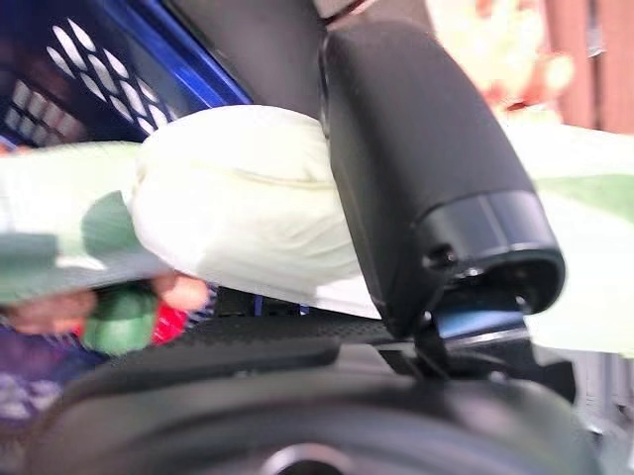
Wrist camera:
<question>Tell me the distance from the viewpoint to the spot at pixel (589, 220).</question>
<answer>~3.5in</answer>
<question>From this vantage point, how far off is the white stem near (248, 208)?</question>
<answer>~3.8in</answer>
<question>Estimate the true distance between the white stem near (248, 208) and the spot at pixel (163, 186).</question>
<answer>~1.2in</answer>
<question>From this vantage point, how far off is the spot at pixel (520, 66)?</question>
<answer>~15.1in</answer>
<question>Does the spot at pixel (176, 198) lie beyond 6in of the camera? Reply YES or NO.</question>
<answer>NO</answer>
<question>From the camera, how far is the spot at pixel (618, 223)?</question>
<answer>~3.5in</answer>
<question>I'd like the distance from the camera to the spot at pixel (195, 102).</question>
<answer>~10.6in</answer>
<question>I want to know how far the spot at pixel (219, 177) is from the camera.</question>
<answer>~3.9in</answer>
